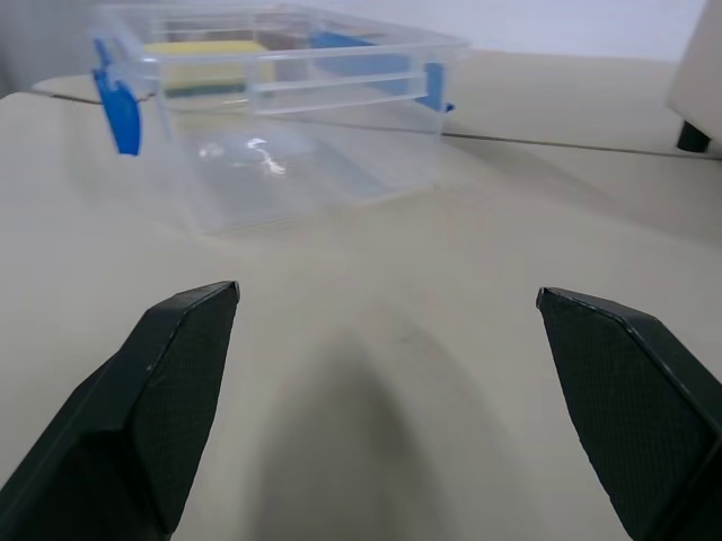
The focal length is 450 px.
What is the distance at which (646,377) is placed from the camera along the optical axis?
0.215 feet

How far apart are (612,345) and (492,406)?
53 millimetres

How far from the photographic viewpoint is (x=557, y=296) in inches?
3.70

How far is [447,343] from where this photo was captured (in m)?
0.142

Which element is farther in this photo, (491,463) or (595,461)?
(491,463)

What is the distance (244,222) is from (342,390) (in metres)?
0.110

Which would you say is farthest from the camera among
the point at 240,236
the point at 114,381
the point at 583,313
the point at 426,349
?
the point at 240,236

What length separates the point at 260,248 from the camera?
19.1 cm

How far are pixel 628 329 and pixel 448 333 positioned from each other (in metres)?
0.076

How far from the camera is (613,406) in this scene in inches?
2.86

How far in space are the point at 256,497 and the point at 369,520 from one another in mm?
26

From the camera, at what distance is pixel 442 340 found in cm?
14.3

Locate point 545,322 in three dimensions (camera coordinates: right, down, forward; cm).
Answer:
(4.1, 1.1, 9.9)

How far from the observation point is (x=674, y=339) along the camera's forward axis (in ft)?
0.229

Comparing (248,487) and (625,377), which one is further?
(248,487)

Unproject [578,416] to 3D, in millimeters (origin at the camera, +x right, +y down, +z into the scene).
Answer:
(41, 27, 83)

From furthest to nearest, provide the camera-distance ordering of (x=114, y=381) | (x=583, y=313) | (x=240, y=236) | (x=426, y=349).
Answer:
(x=240, y=236) > (x=426, y=349) > (x=583, y=313) > (x=114, y=381)

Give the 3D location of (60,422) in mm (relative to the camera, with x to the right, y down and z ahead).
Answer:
(-39, 20, 57)

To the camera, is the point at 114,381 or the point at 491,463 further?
the point at 491,463

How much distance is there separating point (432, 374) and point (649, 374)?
0.071m

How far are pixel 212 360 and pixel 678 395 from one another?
7.6cm

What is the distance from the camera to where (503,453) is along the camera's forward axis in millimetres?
109

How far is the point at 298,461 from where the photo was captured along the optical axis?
10.9 centimetres
